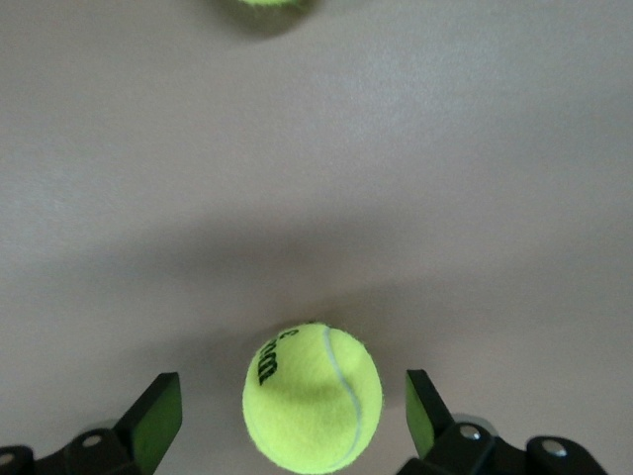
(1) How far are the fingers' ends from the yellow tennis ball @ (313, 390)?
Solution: about 0.4 in
